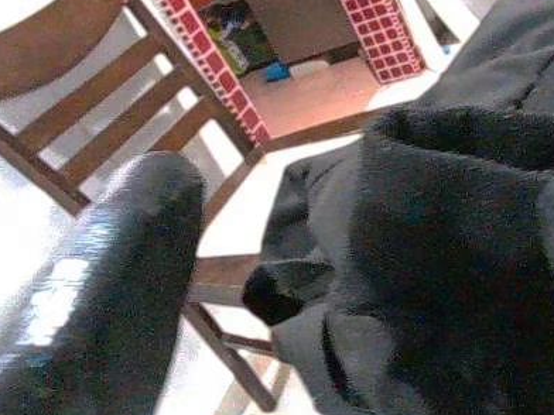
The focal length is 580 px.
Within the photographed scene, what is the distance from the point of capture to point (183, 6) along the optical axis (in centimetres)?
112.0

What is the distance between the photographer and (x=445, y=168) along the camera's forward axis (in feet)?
0.358

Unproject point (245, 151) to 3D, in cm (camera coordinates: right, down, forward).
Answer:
(-6.1, -11.2, 116.0)

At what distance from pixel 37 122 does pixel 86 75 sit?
14.5cm

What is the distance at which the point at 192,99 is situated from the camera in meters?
1.160

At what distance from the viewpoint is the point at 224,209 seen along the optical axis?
102.5 centimetres

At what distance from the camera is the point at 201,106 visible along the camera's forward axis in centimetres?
112.1

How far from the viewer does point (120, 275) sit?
0.070m

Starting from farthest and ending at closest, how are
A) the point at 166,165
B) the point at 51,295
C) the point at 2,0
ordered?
the point at 2,0, the point at 166,165, the point at 51,295

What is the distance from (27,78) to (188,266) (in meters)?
0.937

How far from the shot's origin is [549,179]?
3.91 inches

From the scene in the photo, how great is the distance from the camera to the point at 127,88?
42.80 inches

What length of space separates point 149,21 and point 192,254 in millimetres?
1043

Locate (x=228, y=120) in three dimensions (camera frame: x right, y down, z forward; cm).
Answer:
(-9.4, -17.2, 114.2)

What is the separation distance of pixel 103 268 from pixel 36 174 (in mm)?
897

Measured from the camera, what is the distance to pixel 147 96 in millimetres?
1045

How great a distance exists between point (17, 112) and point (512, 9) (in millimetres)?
864

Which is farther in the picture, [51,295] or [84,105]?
[84,105]

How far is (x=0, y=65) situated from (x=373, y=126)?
0.913 metres

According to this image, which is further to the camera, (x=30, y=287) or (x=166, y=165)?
(x=166, y=165)

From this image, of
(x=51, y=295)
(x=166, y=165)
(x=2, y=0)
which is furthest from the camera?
(x=2, y=0)

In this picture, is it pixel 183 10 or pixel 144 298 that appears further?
pixel 183 10

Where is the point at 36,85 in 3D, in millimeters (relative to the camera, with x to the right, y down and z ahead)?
(-376, -194, 935)
